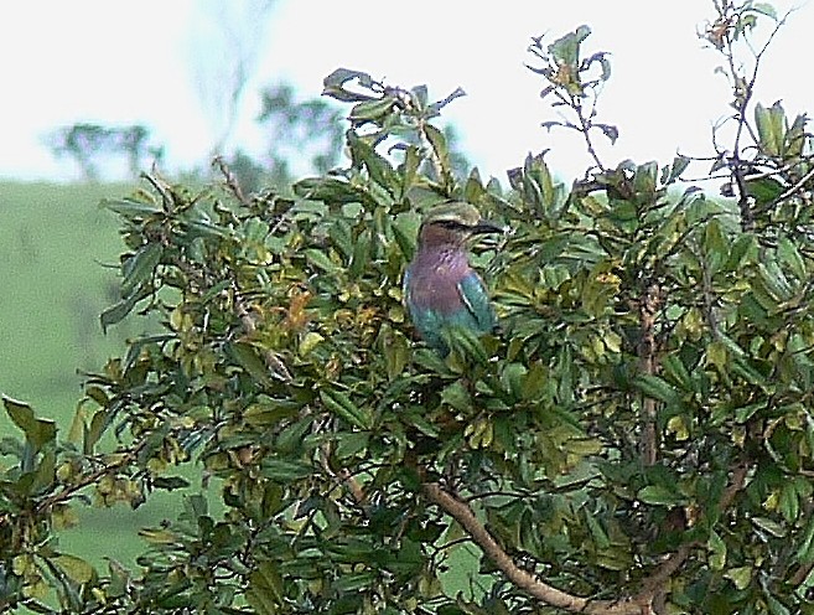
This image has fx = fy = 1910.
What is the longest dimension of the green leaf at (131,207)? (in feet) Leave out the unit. 0.2
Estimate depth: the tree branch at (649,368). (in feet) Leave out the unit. 6.9
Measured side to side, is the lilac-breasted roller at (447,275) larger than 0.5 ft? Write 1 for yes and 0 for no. 0
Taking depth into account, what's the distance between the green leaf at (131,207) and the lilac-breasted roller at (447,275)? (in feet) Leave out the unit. 1.3
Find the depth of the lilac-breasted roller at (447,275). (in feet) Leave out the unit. 6.9
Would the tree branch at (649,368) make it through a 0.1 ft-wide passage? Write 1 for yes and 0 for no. 1
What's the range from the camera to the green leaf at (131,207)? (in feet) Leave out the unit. 7.2
